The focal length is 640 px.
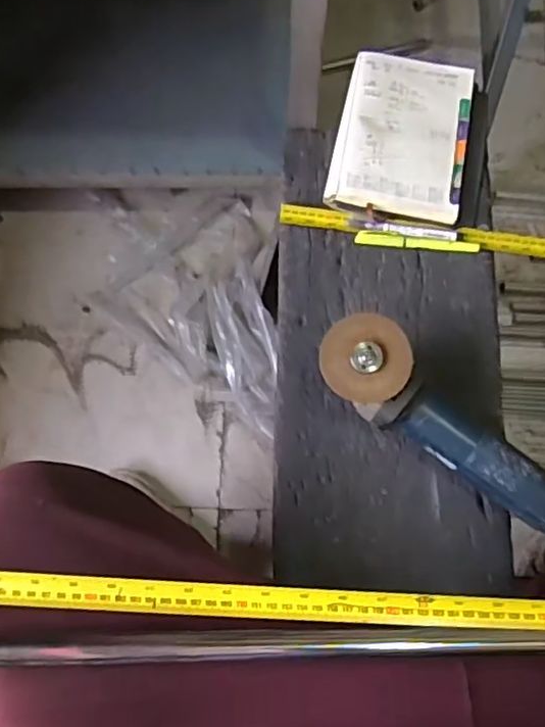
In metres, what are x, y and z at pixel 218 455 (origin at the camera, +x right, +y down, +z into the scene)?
(-0.089, 0.160, 1.084)

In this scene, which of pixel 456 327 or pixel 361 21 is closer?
pixel 456 327

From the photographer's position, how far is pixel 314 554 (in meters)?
0.651

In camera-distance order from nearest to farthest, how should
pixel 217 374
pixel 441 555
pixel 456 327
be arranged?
1. pixel 441 555
2. pixel 456 327
3. pixel 217 374

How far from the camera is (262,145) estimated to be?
112.6 centimetres

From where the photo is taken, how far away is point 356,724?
44.6cm

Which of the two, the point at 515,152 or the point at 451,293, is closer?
the point at 451,293

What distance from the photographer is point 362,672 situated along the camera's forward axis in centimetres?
46.9

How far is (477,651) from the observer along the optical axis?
46.6 centimetres

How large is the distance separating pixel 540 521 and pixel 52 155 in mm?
969

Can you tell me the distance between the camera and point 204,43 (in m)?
1.145

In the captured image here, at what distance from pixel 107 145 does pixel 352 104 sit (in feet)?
1.787

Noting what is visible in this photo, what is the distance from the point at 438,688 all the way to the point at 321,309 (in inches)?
16.40

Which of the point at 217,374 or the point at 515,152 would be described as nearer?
the point at 217,374

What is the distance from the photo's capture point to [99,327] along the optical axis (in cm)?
116.1

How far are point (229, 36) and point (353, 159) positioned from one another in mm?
517

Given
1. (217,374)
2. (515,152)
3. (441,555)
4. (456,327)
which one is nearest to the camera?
(441,555)

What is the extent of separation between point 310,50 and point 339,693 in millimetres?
715

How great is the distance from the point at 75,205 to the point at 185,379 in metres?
0.391

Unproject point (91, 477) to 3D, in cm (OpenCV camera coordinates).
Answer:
(-16.8, 10.8, 59.9)

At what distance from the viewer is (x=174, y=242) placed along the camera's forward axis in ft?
3.914

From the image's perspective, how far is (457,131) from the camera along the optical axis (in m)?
0.774

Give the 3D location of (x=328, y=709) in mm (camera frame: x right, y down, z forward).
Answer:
(42, 259, 454)
